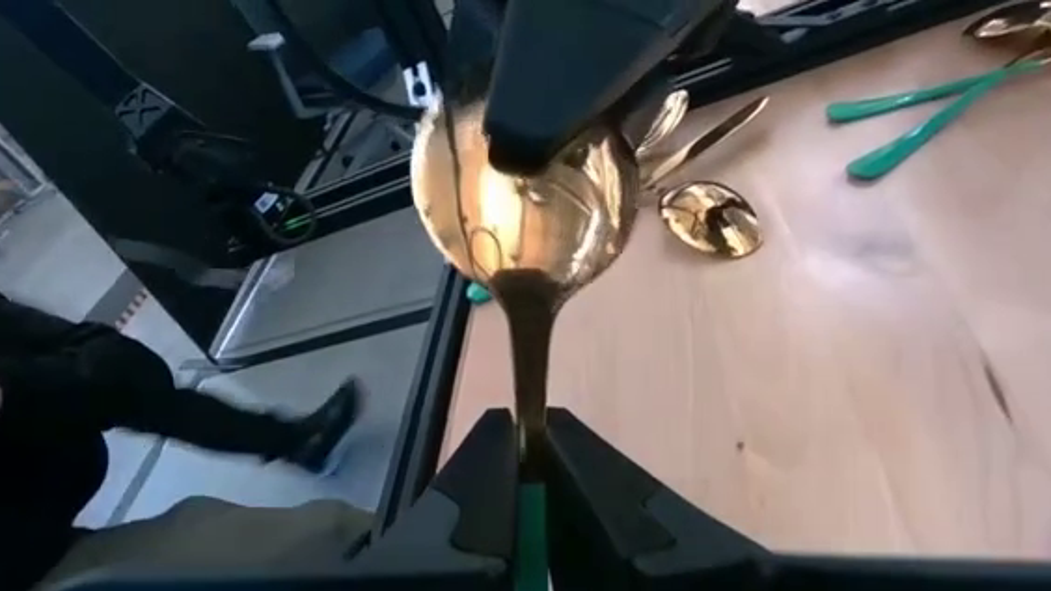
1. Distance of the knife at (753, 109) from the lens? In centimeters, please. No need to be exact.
The camera is 40 cm from the knife at (753, 109).
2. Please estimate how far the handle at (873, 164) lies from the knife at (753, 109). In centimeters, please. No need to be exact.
Close to 10 cm.
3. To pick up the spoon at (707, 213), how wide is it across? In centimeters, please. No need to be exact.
I'd put it at 4 cm.
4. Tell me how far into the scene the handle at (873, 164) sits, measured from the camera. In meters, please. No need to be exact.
It's 0.32 m away.
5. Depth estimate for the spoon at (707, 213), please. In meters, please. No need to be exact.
0.34 m, roughly.
